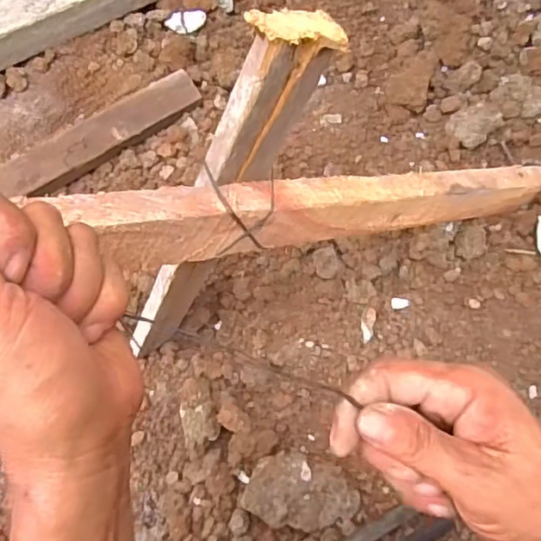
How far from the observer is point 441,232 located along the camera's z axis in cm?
67.6

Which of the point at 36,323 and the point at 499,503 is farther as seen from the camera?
the point at 499,503

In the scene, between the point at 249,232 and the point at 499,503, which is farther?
the point at 249,232

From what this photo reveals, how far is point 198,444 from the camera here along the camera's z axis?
0.610 m

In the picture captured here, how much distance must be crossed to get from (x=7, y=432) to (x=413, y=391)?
0.184 metres

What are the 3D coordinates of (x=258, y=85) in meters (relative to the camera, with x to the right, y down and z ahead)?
(-0.007, -0.112, 0.340)

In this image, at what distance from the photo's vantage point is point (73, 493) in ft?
0.731

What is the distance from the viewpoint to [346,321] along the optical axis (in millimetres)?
658

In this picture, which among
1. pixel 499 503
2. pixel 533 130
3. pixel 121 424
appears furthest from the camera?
pixel 533 130

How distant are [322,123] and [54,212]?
57.3cm

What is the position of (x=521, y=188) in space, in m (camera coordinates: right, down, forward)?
(0.294, -0.098, 0.691)

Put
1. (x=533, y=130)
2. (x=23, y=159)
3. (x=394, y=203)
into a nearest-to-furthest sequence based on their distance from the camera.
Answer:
1. (x=394, y=203)
2. (x=23, y=159)
3. (x=533, y=130)

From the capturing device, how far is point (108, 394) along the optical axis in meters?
0.234

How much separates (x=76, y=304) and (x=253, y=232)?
8.60 inches

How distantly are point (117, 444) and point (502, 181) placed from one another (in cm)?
56.6

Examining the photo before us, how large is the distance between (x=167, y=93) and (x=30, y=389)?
618mm

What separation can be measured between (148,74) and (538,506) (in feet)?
2.305

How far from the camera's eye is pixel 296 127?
766 mm

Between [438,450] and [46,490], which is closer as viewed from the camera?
[46,490]

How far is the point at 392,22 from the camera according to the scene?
0.839m

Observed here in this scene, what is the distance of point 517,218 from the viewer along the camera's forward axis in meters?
0.719

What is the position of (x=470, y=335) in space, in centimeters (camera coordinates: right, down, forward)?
(21.8, 6.9, 65.7)

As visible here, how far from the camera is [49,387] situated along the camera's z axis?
20.7 cm
